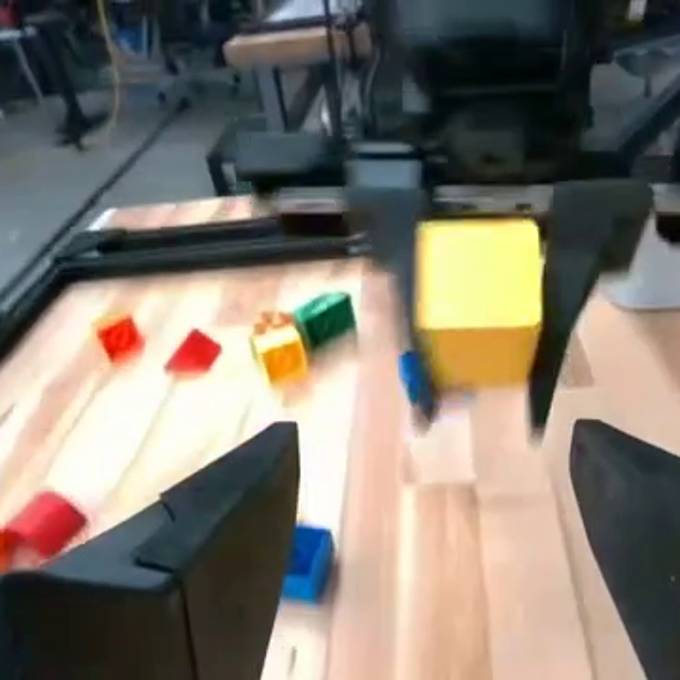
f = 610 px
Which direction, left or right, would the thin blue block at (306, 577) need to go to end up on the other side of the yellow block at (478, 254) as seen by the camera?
right
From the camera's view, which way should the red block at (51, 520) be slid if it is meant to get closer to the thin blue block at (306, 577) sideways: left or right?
right
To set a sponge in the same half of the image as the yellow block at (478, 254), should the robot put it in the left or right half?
right
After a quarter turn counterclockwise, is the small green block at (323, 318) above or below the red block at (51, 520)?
above
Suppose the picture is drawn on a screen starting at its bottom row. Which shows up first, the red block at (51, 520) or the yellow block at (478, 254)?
the red block
